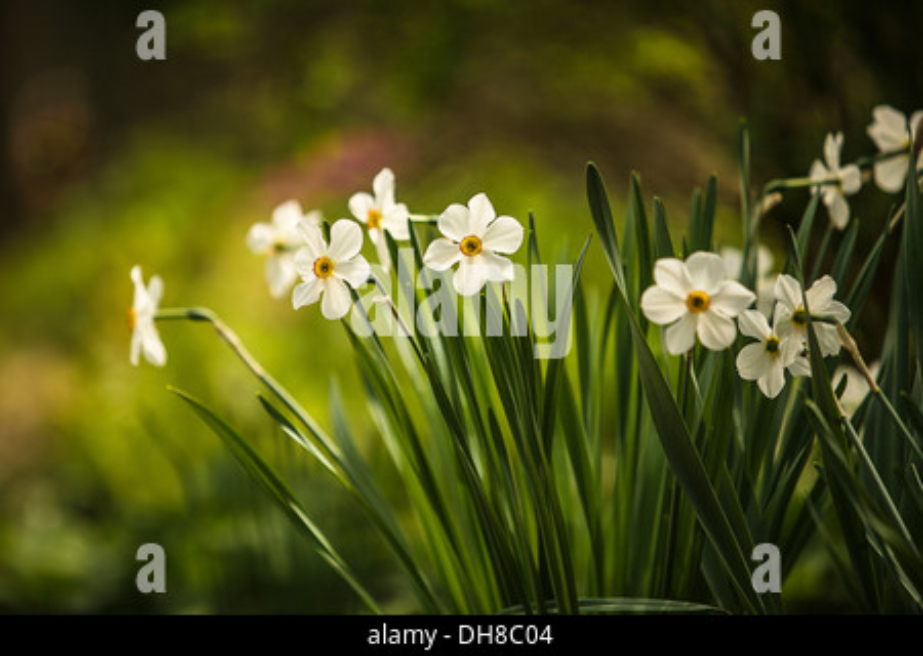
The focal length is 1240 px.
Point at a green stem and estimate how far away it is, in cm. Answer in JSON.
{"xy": [241, 355], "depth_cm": 73.8}
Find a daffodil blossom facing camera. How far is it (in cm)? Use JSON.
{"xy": [696, 302], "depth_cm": 61.4}
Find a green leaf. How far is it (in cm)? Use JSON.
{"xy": [277, 495], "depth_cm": 70.9}
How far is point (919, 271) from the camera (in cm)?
69.4
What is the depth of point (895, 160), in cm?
82.9
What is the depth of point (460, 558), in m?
0.751
